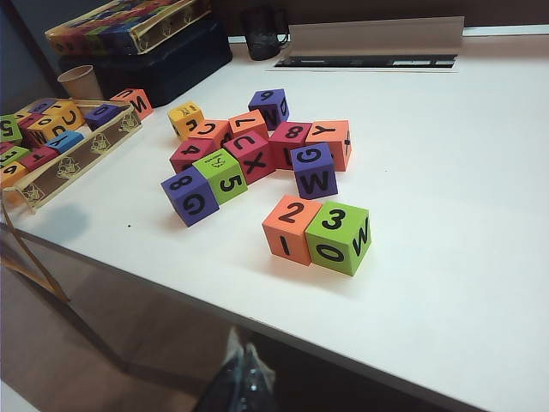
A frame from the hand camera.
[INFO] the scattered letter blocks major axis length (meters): 0.069
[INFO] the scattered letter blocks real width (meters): 0.049
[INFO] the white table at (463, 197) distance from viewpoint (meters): 0.456
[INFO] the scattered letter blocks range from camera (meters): 0.540
